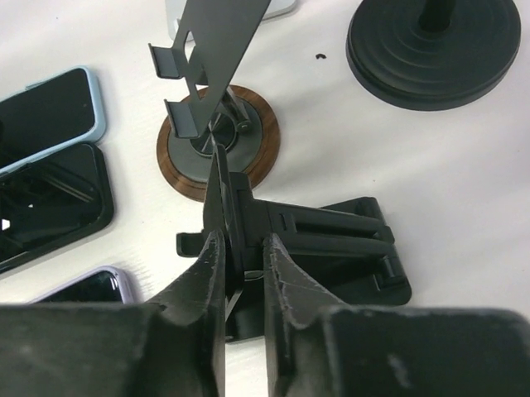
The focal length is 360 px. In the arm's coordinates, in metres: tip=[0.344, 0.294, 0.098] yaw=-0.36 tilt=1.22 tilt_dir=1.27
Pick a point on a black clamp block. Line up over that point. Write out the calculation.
Black clamp block: at (337, 239)
Where the gripper would land: (247, 239)
Gap right in the picture: about 0.039 m
Gap up in the picture: about 0.005 m
Picture right, in the arm's axes = (cos(yaw), sin(yaw)) = (cos(-0.36), sin(-0.36)) = (0.936, -0.352)
Picture up, in the arm's axes = (-sin(yaw), cos(yaw)) = (0.352, 0.936)
Move = gap right * picture right + gap up * picture up = 0.039 * (0.936, -0.352) + 0.005 * (0.352, 0.936) = (0.038, -0.009) m
New position = tip + move = (0.344, 0.294) + (0.038, -0.009) = (0.382, 0.285) m
Distance to move = sqrt(0.038^2 + (-0.009)^2) = 0.039 m
Already lined up (within 0.02 m)? 0.039 >= 0.02, so no
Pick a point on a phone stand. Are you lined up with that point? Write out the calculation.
Phone stand: at (432, 49)
Where the gripper would land: (247, 239)
Gap right in the picture: about 0.115 m
Gap up in the picture: about 0.141 m
Picture right, in the arm's axes = (cos(yaw), sin(yaw)) = (cos(-0.36), sin(-0.36)) = (0.936, -0.352)
Picture up, in the arm's axes = (-sin(yaw), cos(yaw)) = (0.352, 0.936)
Move = gap right * picture right + gap up * picture up = 0.115 * (0.936, -0.352) + 0.141 * (0.352, 0.936) = (0.157, 0.091) m
New position = tip + move = (0.344, 0.294) + (0.157, 0.091) = (0.501, 0.385) m
Distance to move = sqrt(0.157^2 + 0.091^2) = 0.181 m
Lined up (within 0.02 m)? 0.181 >= 0.02, so no
